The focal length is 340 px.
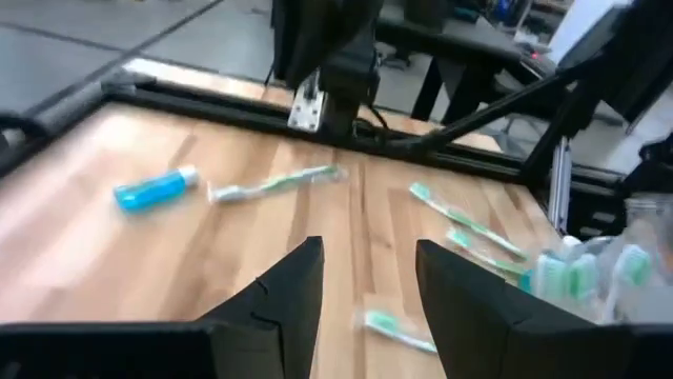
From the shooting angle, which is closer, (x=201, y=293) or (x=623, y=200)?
(x=201, y=293)

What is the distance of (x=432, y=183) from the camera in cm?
55.7

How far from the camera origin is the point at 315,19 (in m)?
0.241

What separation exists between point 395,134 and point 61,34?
3224 mm

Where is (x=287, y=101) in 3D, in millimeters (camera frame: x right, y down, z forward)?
(-98, -172, 642)

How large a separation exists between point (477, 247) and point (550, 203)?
203 millimetres

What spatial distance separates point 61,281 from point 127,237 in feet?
0.217

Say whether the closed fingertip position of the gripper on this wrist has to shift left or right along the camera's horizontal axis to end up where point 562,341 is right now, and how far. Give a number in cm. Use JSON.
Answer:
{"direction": "right", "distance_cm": 2.0}

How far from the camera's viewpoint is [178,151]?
476mm

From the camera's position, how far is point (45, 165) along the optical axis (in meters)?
0.398

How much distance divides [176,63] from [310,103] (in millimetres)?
2527

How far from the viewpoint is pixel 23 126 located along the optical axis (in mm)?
400

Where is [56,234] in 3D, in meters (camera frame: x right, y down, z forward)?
(-0.279, 0.041, 0.331)

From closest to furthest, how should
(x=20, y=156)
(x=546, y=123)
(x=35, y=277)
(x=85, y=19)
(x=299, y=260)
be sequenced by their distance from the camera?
1. (x=299, y=260)
2. (x=35, y=277)
3. (x=20, y=156)
4. (x=546, y=123)
5. (x=85, y=19)

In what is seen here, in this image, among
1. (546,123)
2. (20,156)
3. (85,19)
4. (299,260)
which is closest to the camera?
(299,260)

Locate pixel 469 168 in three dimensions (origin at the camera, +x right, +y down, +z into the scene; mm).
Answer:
(230, -42, 602)

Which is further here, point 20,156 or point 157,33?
point 157,33

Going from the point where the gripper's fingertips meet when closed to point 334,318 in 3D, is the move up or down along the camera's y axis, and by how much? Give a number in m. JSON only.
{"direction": "down", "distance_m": 0.103}

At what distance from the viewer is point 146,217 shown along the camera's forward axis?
373mm

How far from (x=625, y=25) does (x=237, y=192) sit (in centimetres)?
54.8

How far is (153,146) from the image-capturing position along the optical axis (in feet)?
1.539

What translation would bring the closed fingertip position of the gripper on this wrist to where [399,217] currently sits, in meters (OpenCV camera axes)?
(0.072, 0.015, 0.361)

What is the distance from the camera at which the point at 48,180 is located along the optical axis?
0.382 metres

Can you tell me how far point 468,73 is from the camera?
2.826ft

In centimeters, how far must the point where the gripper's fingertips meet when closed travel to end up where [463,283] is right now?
3.9

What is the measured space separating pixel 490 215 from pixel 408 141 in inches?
6.98
